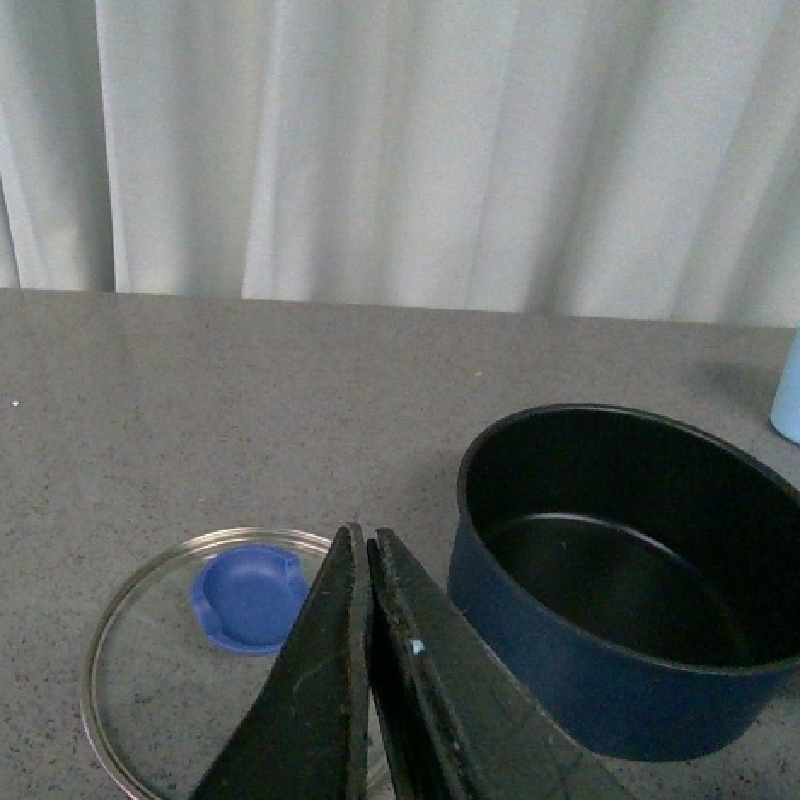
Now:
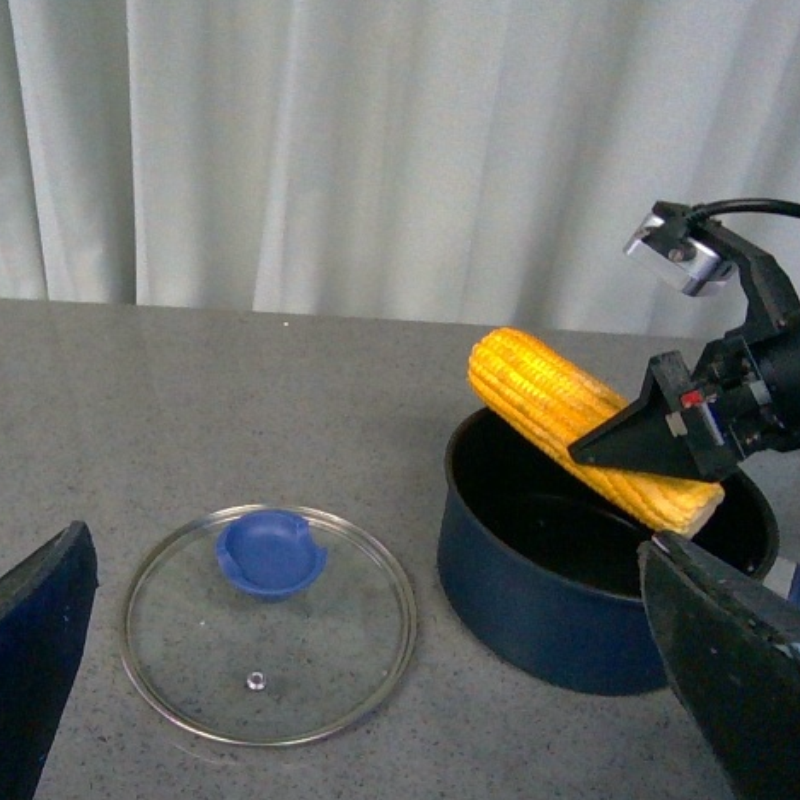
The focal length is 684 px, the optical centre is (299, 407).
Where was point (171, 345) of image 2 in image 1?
[152, 338]
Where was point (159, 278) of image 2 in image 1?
[139, 264]
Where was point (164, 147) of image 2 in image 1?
[140, 119]
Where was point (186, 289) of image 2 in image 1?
[169, 274]
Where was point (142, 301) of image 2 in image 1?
[121, 287]
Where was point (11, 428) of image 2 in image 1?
out of view
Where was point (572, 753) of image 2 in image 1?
out of view
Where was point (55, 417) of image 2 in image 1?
[22, 423]
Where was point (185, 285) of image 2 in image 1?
[167, 270]
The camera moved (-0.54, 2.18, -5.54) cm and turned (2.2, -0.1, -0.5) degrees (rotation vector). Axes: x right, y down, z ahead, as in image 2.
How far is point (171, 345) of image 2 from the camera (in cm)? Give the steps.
In image 1: (152, 338)
Lens distortion: small
With the camera's turn undone = (152, 338) rotated by (-2.2, 0.1, 0.5) degrees = (154, 363)
Shift in y = 363 - 345 = 18 px
Pixels from centre = 363 - 407 = -44 px
Depth = (focal length * move down - pixels from centre * move ahead) / shift = (684 * 2.18 - (-44) * (-5.54)) / 18 = (1491.12 - 243.76) / 18 = 1247.36 / 18 = 69.3 cm
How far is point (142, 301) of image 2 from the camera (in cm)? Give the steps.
In image 1: (121, 287)
Lens distortion: small
With the camera's turn undone = (121, 287) rotated by (-2.2, 0.1, 0.5) degrees = (124, 312)
Shift in x = 124 - 142 = -18 px
Pixels from centre = 124 - 299 = -175 px
Depth = (focal length * move right - pixels from centre * move ahead) / shift = (684 * (-0.54) - (-175) * (-5.54)) / (-18) = (-369.36 - 969.5) / (-18) = -1338.86 / (-18) = 74.4 cm
